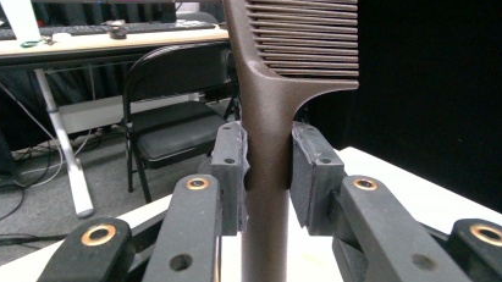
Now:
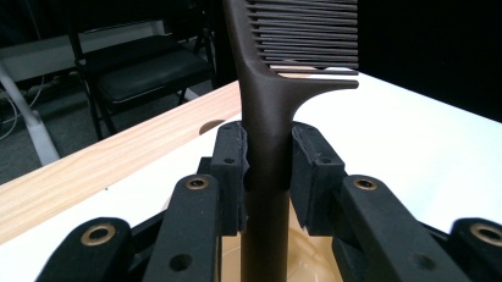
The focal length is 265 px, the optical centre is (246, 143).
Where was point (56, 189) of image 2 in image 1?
hidden
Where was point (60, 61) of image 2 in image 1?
[107, 117]
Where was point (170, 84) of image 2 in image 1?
[201, 146]
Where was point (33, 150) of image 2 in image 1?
[70, 195]
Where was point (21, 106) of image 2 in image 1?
[67, 154]
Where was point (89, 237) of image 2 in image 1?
on the gripper
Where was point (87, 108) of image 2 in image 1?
[123, 159]
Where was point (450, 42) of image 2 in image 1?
[464, 122]
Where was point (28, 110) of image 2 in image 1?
[72, 158]
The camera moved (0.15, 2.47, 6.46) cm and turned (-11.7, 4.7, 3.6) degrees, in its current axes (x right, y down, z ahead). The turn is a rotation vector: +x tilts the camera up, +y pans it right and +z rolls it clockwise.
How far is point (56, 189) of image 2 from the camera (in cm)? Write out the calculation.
Match in image 1: hidden, so can't triangulate
Depth by eye ≈ 26.7 cm
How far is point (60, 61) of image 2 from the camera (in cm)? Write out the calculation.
Match in image 1: (107, 117)
Lens distortion: small
With the camera's turn undone = (107, 117) rotated by (11.7, -4.7, -3.6) degrees = (68, 68)
Shift in x = 68 − 60 = 8 px, too small to triangulate
Depth by eye ≈ 129.3 cm
